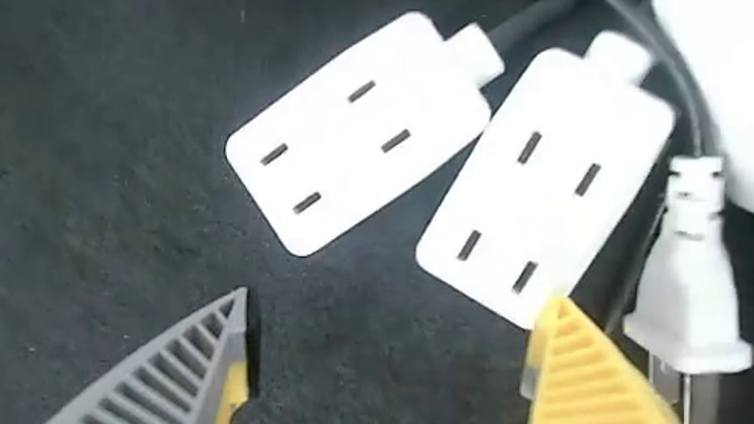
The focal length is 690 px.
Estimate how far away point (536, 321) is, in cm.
12.6
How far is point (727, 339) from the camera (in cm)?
12.4
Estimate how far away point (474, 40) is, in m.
0.131
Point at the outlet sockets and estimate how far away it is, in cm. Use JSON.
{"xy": [360, 130], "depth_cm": 13.3}
